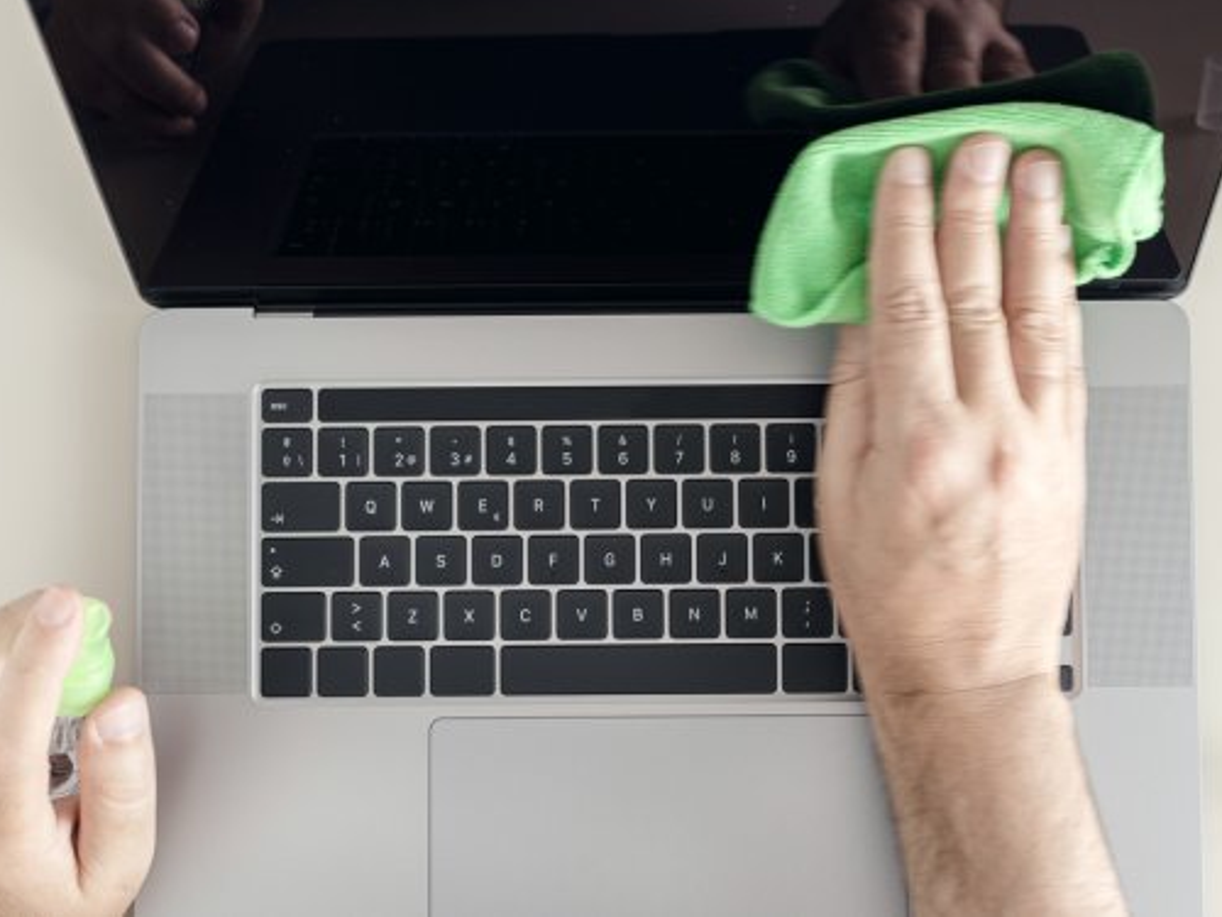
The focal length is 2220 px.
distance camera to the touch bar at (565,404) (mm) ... 762
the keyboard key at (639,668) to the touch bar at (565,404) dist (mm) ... 93
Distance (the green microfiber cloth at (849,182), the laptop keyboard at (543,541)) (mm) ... 162
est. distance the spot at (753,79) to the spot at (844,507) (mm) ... 149
